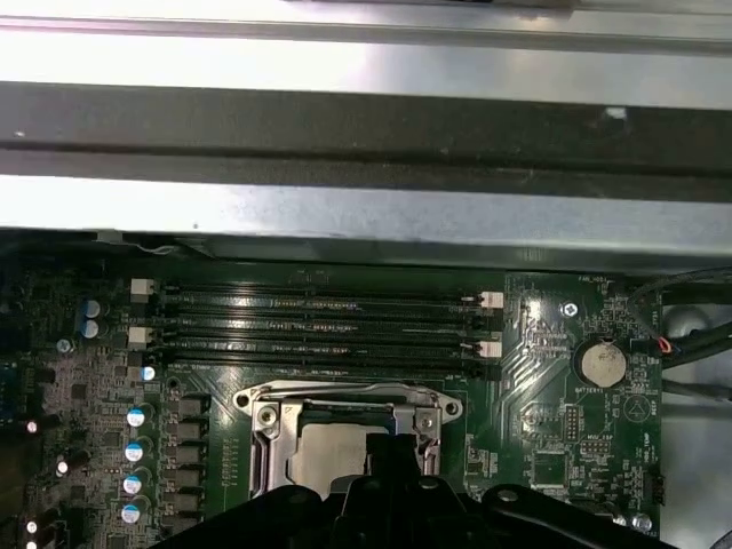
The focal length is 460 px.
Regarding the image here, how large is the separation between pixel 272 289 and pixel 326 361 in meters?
0.040

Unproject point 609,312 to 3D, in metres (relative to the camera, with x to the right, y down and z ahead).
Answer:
(0.112, 0.015, 0.206)

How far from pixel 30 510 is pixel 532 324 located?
24.0 centimetres

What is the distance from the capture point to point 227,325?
0.203 m

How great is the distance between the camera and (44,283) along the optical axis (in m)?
0.205

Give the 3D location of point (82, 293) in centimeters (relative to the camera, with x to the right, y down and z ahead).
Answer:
(-12.8, 0.6, 20.5)

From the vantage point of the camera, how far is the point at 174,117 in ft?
0.185

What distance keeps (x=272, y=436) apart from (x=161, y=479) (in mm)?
55

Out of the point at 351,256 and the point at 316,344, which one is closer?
the point at 351,256

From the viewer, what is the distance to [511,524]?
103 mm

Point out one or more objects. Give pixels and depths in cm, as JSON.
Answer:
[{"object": "round coin battery", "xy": [597, 365], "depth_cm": 19.9}, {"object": "silver cover", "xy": [343, 400], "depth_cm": 20.1}, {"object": "green motherboard", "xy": [548, 423], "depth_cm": 20.4}]

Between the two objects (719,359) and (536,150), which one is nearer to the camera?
(536,150)

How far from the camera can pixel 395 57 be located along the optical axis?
21.8 cm

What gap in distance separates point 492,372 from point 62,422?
0.194 m

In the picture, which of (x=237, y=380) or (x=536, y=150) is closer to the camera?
(x=536, y=150)

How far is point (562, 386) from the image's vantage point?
20.4 centimetres

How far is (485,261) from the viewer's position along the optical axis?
19.4 centimetres

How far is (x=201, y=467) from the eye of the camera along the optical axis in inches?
7.88
